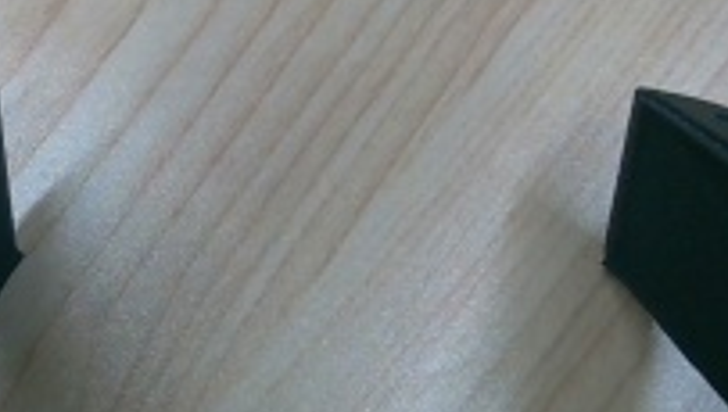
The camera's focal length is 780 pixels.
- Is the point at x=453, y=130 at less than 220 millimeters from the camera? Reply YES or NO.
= YES.
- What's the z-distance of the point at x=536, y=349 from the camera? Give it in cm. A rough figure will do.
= 10
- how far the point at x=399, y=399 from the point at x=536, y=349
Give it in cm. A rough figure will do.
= 2
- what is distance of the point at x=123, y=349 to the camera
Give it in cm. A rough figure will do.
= 10
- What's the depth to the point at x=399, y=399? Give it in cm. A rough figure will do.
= 10
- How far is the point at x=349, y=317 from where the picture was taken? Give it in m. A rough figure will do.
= 0.10
